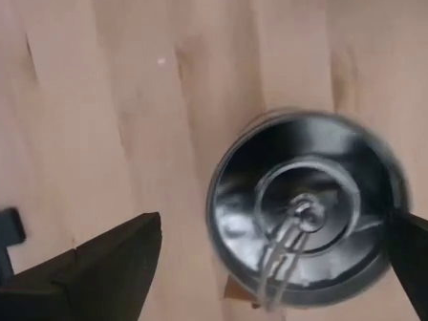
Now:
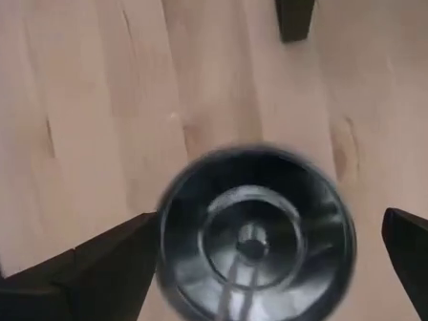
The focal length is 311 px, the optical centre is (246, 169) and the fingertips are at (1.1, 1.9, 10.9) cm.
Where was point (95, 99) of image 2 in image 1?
[79, 23]
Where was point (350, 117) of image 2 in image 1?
[350, 44]
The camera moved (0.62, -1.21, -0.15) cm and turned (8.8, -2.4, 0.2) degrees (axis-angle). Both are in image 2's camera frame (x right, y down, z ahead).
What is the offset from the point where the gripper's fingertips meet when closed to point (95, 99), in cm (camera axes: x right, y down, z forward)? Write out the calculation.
Match in image 1: (79, 23)
Lens distortion: small
Without the rotation = (79, 23) rotated by (-8.8, 2.4, -0.2) degrees = (104, 81)
Disparity in y = 81 - 99 = -18 px
Pixels from centre = 81 - 169 = -88 px
Depth = (focal length * move down - pixels from centre * move ahead) / disparity = (311 * (-1.21) - (-88) * (-0.15)) / (-18) = (-376.31 - 13.2) / (-18) = -389.51 / (-18) = 21.6 cm
Right of the camera = (x - centre x) * depth / focal length = (95 - 246) * 21.6 / 311 = -10.5 cm
Down from the camera = (y - centre y) * depth / focal length = (99 - 169) * 21.6 / 311 = -4.9 cm
Offset = (right, down, depth) - fingertips = (-10.5, -4.9, 21.6) - (1.1, 1.9, 10.9) = (-11.6, -6.8, 10.7) cm
Is that point where the fingertips would close? no
